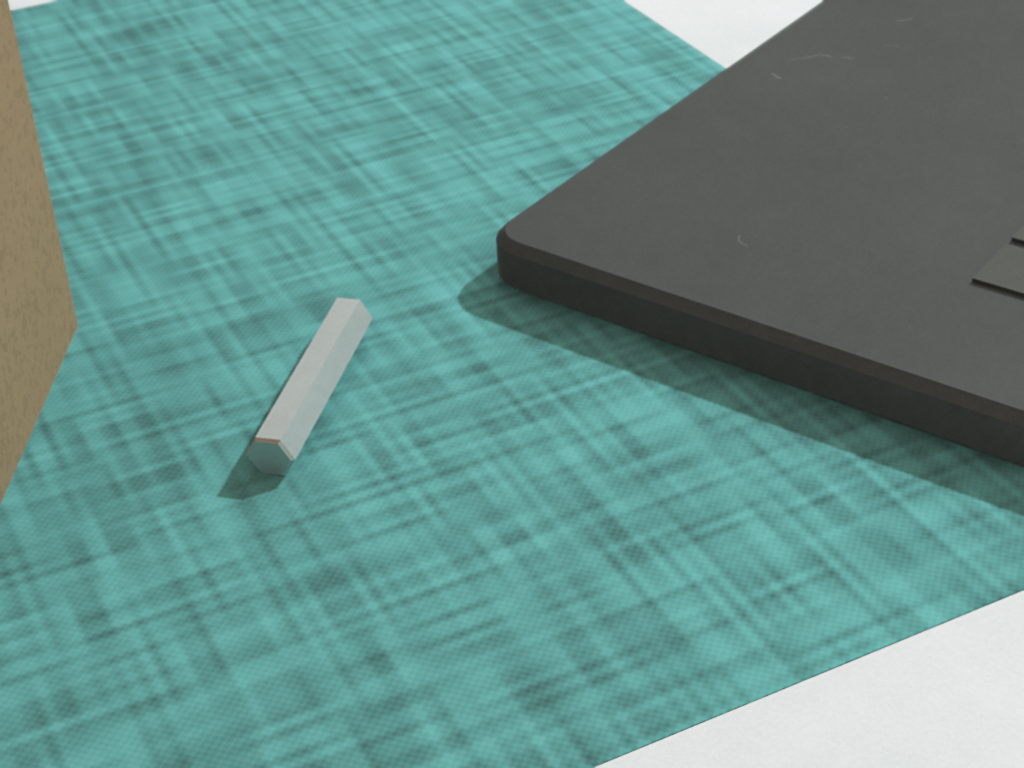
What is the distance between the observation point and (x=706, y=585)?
0.296m

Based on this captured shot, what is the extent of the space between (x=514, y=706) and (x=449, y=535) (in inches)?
1.72

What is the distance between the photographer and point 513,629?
289 millimetres

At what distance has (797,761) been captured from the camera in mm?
263

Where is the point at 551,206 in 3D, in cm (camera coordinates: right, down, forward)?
(0.9, -3.8, 38.1)

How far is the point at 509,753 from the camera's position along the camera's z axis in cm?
26.6

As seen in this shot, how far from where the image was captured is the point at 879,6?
1.517 ft

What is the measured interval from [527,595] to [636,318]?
0.265 ft

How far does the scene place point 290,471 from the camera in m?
0.326

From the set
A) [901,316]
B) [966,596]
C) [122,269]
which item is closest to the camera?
[966,596]

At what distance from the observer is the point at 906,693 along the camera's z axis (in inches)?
10.77

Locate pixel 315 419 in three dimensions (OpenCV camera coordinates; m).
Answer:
(-0.037, 0.007, 0.332)

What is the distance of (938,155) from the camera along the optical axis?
15.46 inches

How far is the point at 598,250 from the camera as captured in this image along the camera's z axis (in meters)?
0.365

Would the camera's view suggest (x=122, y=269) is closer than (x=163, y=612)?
No

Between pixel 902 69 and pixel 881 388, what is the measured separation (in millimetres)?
132

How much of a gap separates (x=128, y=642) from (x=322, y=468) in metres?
0.053

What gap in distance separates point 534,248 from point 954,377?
3.63 inches

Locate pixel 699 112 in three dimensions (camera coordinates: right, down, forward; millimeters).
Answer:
(44, -64, 415)

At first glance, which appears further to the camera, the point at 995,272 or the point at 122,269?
the point at 122,269

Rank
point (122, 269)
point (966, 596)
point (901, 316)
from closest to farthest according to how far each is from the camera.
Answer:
1. point (966, 596)
2. point (901, 316)
3. point (122, 269)

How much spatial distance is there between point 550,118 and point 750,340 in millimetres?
123
